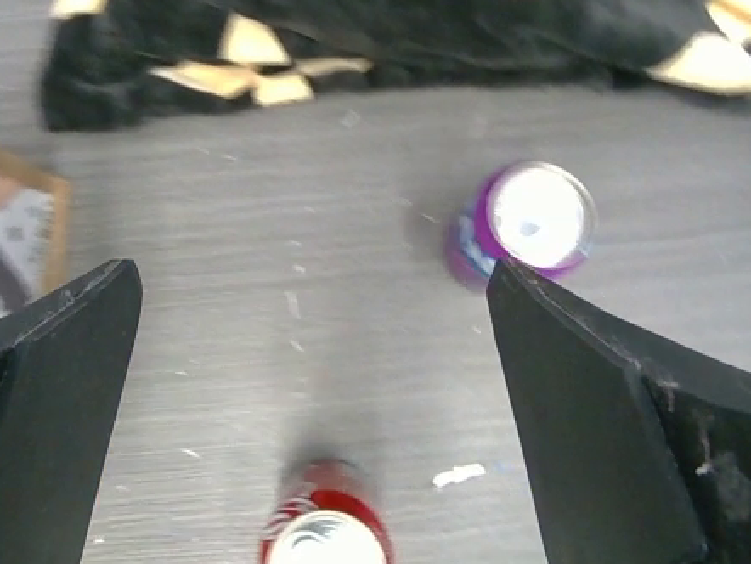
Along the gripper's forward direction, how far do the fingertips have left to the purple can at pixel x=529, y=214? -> 13 cm
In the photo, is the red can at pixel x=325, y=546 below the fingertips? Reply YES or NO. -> YES
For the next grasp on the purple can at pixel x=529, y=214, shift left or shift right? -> right
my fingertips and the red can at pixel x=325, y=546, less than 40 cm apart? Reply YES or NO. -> YES
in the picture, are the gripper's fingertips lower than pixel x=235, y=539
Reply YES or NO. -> NO
